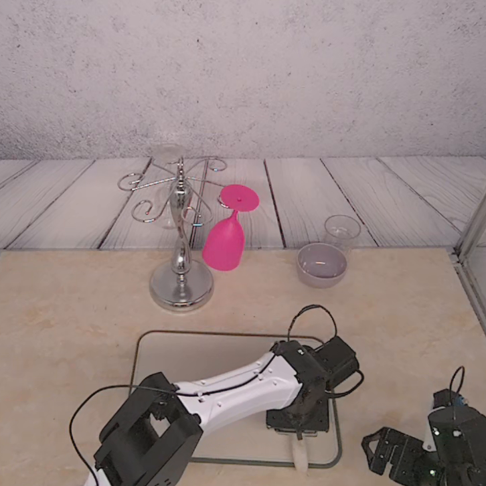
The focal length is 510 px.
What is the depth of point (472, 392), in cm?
98.7
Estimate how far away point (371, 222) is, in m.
1.215
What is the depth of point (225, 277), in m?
1.187
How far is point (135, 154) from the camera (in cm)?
107.7
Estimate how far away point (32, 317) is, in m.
1.115
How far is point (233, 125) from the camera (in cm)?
102.4
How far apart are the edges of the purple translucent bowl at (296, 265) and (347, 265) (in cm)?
11.4
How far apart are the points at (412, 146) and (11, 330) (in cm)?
94.0
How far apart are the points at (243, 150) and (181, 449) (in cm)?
71.6
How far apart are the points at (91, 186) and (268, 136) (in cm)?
40.1
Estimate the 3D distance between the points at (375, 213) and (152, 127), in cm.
55.7
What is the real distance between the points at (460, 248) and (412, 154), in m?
0.321
